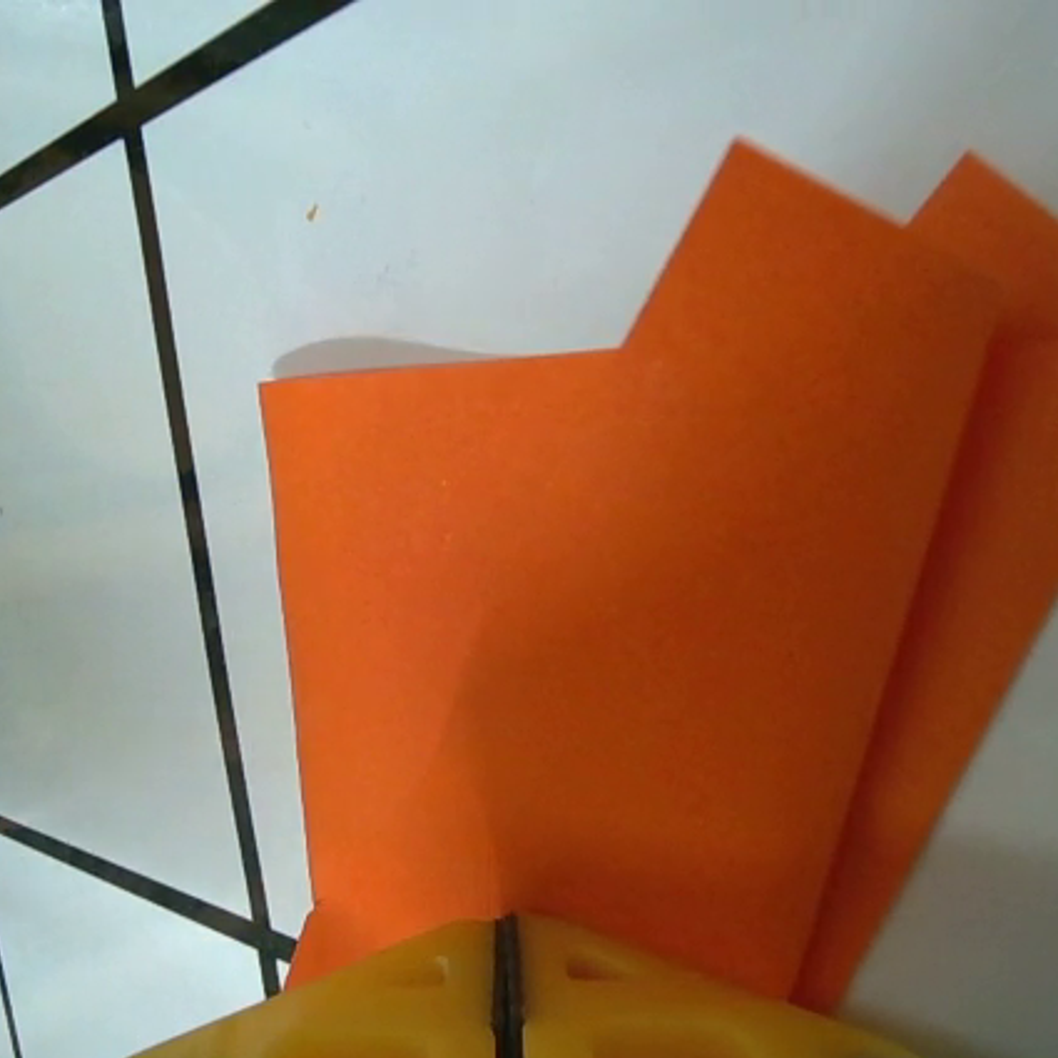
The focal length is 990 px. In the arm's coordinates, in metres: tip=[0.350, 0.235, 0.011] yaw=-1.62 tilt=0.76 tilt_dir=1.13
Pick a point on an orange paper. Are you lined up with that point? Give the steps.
Orange paper: pixel (690, 626)
Going straight down, the gripper lands at: (524, 962)
Gap right in the picture ≈ 0.019 m
Gap up in the picture ≈ 0.036 m
Picture right, in the arm's axes = (cos(yaw), sin(yaw)) = (cos(-1.62), sin(-1.62)) = (-0.049, -0.999)
Picture up, in the arm's axes = (-sin(yaw), cos(yaw)) = (0.999, -0.049)
Move = gap right · picture right + gap up · picture up = 0.019 · (-0.049, -0.999) + 0.036 · (0.999, -0.049) = (0.035, -0.021) m
Goal = tip + move = (0.350, 0.235) + (0.035, -0.021) = (0.385, 0.214) m
Length of the move = √(0.035² + (-0.021)²) = 0.041 m
Lined up (within 0.02 m)? 0.041 ≥ 0.02, so no
